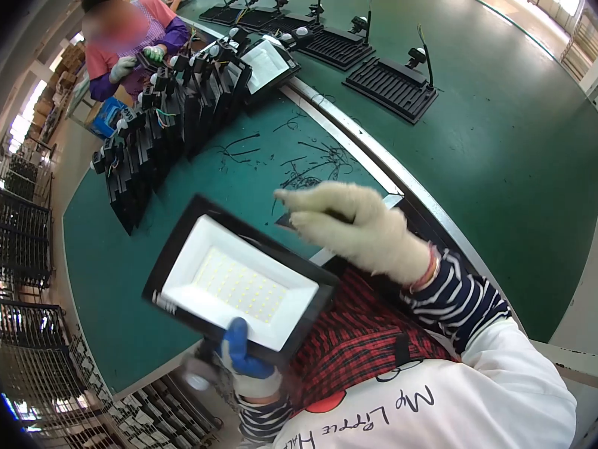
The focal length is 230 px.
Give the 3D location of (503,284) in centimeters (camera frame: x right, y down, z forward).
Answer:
(37.2, 11.3, 28.5)

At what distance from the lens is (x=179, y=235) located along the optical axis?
0.662ft

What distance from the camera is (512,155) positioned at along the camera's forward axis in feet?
1.081

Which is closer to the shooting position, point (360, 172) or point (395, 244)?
point (395, 244)

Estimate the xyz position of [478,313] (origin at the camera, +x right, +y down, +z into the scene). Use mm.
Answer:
(233, 119, 217)

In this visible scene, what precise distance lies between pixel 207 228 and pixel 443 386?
304 mm

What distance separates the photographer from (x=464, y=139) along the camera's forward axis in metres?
0.358

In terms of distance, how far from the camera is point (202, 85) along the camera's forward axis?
37.2 cm

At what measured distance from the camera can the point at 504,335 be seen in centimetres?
16.7

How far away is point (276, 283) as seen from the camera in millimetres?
254

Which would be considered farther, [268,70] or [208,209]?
[268,70]

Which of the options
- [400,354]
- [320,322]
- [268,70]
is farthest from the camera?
[320,322]

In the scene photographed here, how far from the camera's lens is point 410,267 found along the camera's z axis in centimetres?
22.3

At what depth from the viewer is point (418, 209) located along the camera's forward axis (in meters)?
0.377

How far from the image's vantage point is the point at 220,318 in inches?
8.79

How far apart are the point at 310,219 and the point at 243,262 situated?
87 mm

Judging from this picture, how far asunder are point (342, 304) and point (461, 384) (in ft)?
1.149

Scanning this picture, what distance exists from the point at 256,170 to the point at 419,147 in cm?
31.0

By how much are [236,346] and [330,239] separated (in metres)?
0.146

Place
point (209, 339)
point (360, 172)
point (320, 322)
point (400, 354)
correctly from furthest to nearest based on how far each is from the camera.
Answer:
1. point (320, 322)
2. point (360, 172)
3. point (400, 354)
4. point (209, 339)

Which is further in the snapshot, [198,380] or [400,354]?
[400,354]

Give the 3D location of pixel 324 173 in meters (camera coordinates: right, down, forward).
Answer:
(0.043, -0.086, 0.383)

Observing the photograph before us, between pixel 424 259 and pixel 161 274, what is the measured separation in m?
0.276
